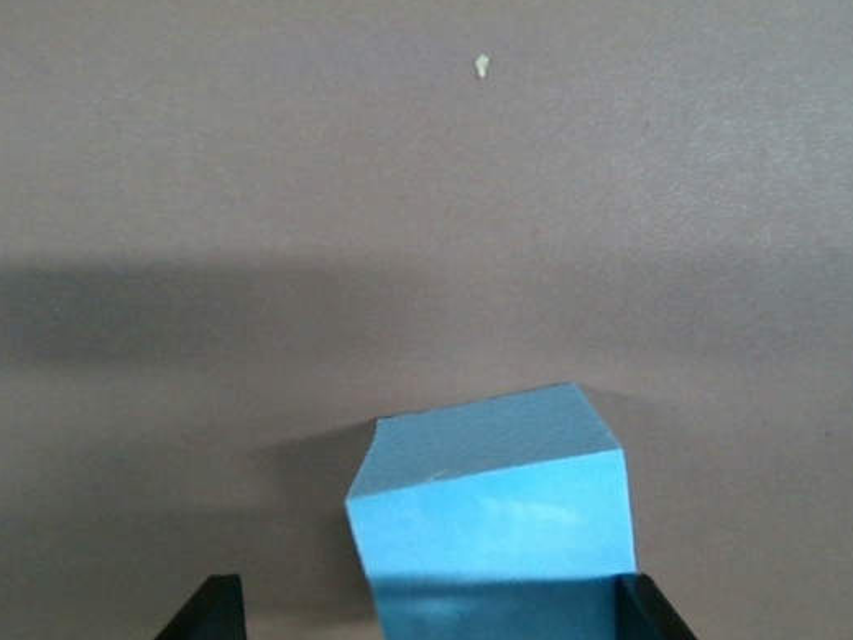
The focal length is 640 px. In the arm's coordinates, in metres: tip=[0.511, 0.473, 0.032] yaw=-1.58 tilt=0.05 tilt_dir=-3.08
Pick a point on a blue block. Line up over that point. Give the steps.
Blue block: at (490, 507)
Spot straight below the gripper: (432, 584)
Offset right in the picture: about 0.015 m
Offset up in the picture: about 0.031 m
Picture right, in the arm's axes = (cos(yaw), sin(yaw)) = (cos(-1.58), sin(-1.58)) = (-0.009, -1.000)
Picture up, in the arm's axes = (-sin(yaw), cos(yaw)) = (1.000, -0.009)
Move = offset right * picture right + offset up * picture up = 0.015 * (-0.009, -1.000) + 0.031 * (1.000, -0.009) = (0.031, -0.015) m
Target = tip + move = (0.511, 0.473) + (0.031, -0.015) = (0.542, 0.458) m
Distance to move = sqrt(0.031^2 + (-0.015)^2) = 0.034 m
Lined up already (within 0.02 m)? 0.034 >= 0.02, so no
